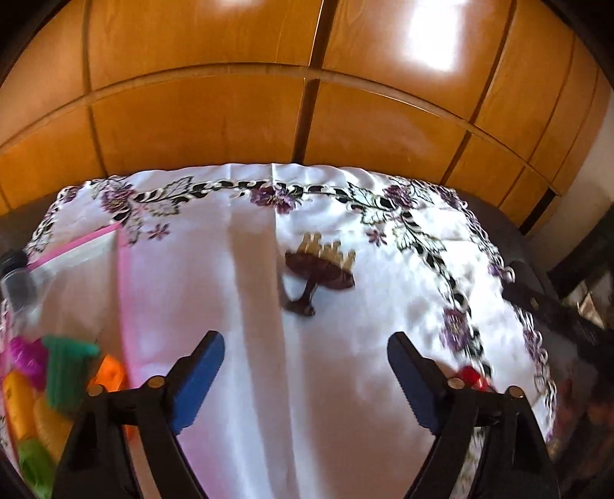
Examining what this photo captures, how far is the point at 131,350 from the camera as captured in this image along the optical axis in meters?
0.13

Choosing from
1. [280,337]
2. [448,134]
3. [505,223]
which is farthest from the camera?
[505,223]

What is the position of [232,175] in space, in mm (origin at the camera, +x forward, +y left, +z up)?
(312, 105, 134)

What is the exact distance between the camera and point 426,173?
0.48 m

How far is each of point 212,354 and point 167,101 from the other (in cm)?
38.2

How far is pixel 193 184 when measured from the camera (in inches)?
11.27

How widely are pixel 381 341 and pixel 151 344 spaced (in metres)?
0.20

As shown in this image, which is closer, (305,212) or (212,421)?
(212,421)

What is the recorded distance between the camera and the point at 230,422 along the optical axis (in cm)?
13.6

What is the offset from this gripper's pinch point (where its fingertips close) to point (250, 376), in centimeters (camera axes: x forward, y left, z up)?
(3.2, 4.1, -4.7)

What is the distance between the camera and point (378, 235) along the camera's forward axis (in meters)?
0.29

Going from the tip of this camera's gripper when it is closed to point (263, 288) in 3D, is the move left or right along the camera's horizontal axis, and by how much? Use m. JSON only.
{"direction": "left", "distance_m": 0.038}

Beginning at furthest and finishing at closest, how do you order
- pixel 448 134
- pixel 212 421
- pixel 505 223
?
1. pixel 505 223
2. pixel 448 134
3. pixel 212 421

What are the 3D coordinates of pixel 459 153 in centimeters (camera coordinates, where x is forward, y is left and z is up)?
(44.0, -38.0, 28.3)

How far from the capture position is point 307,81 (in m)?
0.29

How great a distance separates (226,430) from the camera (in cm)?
13.2

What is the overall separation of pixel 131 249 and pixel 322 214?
234mm

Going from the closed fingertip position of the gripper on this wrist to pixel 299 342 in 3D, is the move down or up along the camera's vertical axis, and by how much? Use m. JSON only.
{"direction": "down", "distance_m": 0.026}

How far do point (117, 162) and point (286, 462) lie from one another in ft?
1.63

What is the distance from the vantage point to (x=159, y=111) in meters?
0.26

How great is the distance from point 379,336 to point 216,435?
16.4 cm

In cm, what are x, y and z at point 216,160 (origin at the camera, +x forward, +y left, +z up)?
(36.7, 15.8, 19.2)

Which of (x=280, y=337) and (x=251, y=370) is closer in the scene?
(x=251, y=370)

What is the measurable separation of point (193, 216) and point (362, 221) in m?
0.21

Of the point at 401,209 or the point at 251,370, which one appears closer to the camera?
the point at 251,370

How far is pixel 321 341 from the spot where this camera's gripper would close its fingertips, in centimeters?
7.0

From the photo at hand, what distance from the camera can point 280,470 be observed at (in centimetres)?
12.0
